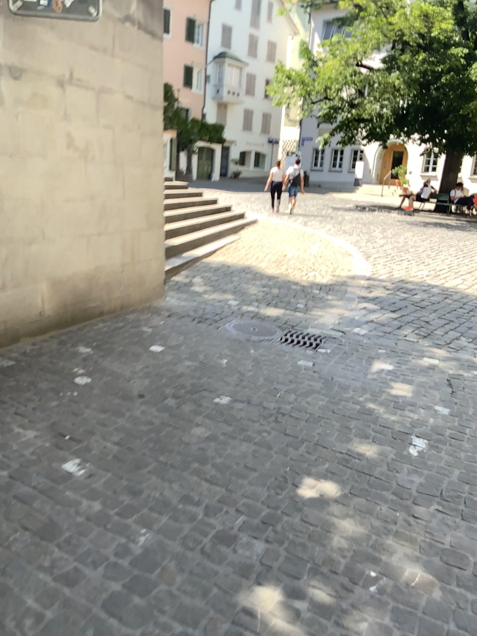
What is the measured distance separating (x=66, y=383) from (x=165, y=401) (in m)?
0.63

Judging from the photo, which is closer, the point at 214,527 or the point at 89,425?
the point at 214,527

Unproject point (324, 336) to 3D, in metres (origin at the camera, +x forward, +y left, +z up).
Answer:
(4.96, -0.77, -0.17)

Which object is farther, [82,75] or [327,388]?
[82,75]

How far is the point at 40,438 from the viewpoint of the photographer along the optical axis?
8.92 ft

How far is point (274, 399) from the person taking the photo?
3.52 metres

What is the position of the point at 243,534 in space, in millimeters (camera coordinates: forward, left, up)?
(2186, -21, -853)

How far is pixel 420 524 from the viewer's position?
7.78 ft

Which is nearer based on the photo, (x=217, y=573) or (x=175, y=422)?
(x=217, y=573)

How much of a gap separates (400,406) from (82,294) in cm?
265

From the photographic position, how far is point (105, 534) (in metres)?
2.10

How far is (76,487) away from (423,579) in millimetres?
1423

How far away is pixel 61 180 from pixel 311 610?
346 cm

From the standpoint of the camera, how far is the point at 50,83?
3.94 metres

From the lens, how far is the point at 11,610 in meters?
1.71

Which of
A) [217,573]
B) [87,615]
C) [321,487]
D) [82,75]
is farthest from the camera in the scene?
[82,75]

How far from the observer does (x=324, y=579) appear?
2.00 meters

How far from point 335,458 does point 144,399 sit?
1166 mm

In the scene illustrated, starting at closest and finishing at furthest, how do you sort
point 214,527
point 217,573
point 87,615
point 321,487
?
1. point 87,615
2. point 217,573
3. point 214,527
4. point 321,487

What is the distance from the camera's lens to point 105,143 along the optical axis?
4.67 meters

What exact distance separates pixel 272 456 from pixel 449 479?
88cm

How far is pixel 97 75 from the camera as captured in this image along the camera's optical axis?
14.6 feet

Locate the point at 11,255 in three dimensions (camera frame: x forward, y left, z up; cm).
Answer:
(382, 156, 43)
